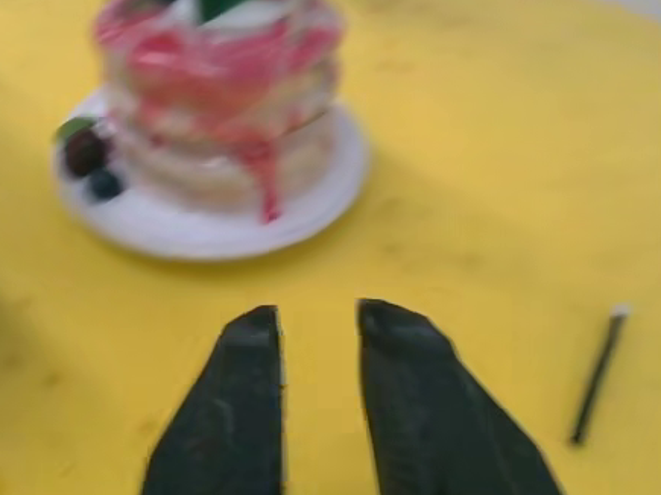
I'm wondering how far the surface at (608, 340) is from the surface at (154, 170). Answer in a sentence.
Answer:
It's about 15.7 cm.
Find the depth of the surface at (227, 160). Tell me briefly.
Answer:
Roughly 18.8 cm.
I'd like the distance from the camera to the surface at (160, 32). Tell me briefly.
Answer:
Around 17.2 cm.
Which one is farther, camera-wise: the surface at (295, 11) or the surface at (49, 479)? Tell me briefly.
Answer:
the surface at (295, 11)
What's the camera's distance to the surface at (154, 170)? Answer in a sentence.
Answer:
It's about 19.4 cm away.
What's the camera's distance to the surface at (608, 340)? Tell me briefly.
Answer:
19.4 cm from the camera.
